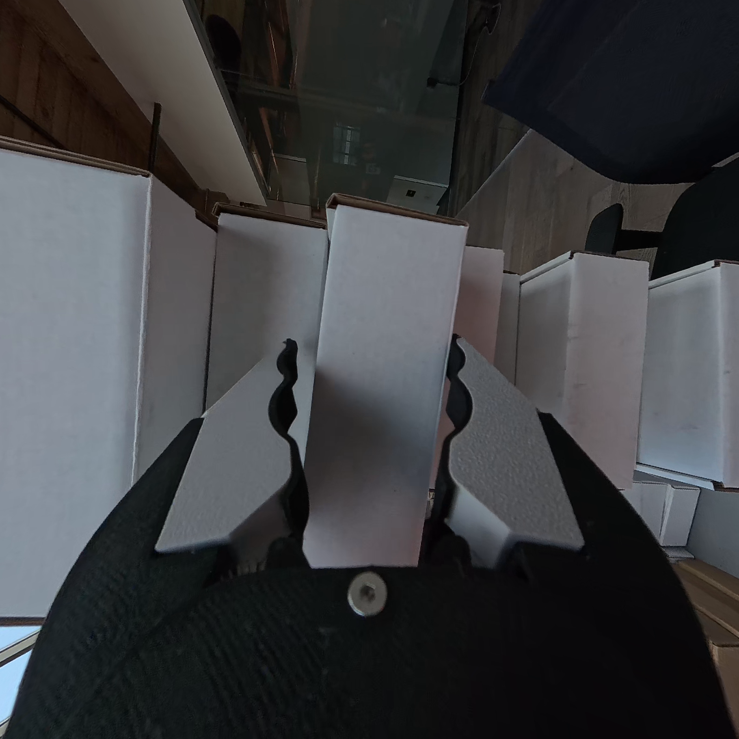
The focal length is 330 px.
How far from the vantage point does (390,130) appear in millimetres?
4195

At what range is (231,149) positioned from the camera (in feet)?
10.319

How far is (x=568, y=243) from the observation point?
6.555 feet

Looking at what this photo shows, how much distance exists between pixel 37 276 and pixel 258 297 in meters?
0.080

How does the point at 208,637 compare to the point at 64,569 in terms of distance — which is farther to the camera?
the point at 64,569

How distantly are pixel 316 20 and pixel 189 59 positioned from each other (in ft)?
5.153

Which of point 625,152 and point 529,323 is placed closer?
point 529,323

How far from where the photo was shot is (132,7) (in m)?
1.895

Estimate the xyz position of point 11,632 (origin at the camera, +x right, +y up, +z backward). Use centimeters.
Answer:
(-386.4, -283.3, -362.5)

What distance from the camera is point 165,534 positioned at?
63 millimetres

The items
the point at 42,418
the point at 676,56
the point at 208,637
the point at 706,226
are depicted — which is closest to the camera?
the point at 208,637

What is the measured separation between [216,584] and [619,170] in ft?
3.565

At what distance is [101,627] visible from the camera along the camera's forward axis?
0.168ft

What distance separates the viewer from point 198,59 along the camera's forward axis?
7.236 feet

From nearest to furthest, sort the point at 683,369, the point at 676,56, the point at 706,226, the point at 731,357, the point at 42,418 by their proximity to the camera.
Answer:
the point at 42,418, the point at 731,357, the point at 683,369, the point at 676,56, the point at 706,226

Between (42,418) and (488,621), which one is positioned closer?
(488,621)

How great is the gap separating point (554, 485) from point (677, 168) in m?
1.053

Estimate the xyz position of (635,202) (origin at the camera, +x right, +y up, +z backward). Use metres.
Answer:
(1.287, 0.809, -1.551)

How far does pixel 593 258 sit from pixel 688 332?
100 mm

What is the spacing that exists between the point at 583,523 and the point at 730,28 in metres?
0.855

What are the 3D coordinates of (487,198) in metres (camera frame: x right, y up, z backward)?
(1.184, 1.728, -3.248)

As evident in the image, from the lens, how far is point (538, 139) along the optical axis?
245.9cm

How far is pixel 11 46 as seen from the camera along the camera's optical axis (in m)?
1.952
